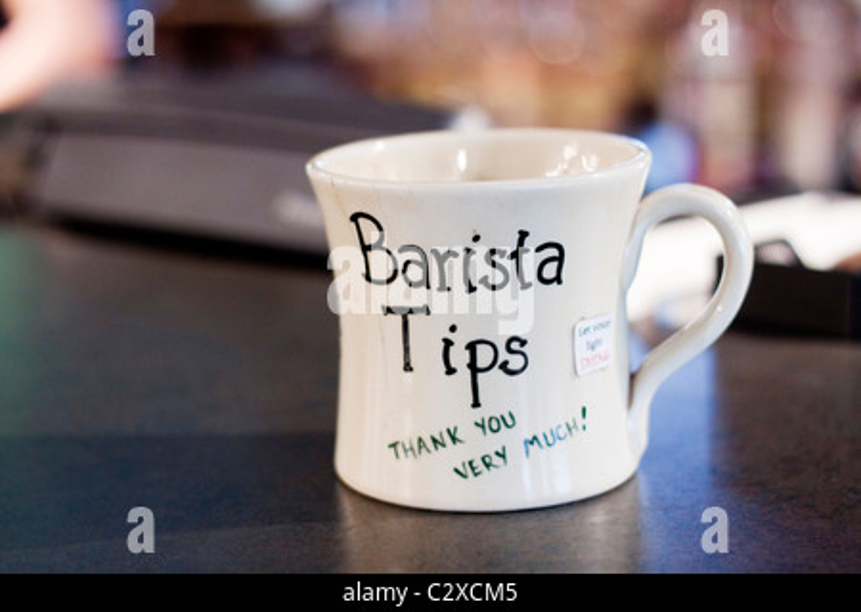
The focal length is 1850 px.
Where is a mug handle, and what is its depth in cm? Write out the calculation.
Position in the image: (712, 310)
Edges: (638, 458), (710, 190)
Apparent span = sqrt((710 - 638)^2 + (458 - 190)^2) = 278 px
True span: about 7.1 cm
Depth = focal length * true span / apparent span = 1850 * 7.1 / 278 = 47.2 cm
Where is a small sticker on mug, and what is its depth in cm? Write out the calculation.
Position in the image: (592, 345)
Edges: (584, 375), (599, 318)
Apparent span = sqrt((599 - 584)^2 + (375 - 318)^2) = 59 px
True span: about 1.5 cm
Depth = focal length * true span / apparent span = 1850 * 1.5 / 59 = 47.0 cm
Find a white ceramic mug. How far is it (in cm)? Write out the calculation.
Position in the image: (500, 312)
Edges: (423, 507), (573, 132)
Apparent span = sqrt((573 - 423)^2 + (507 - 132)^2) = 404 px
True span: about 10.1 cm
Depth = focal length * true span / apparent span = 1850 * 10.1 / 404 = 46.2 cm
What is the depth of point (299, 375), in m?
0.60
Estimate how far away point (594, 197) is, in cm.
45.6
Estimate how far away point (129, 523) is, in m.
0.47
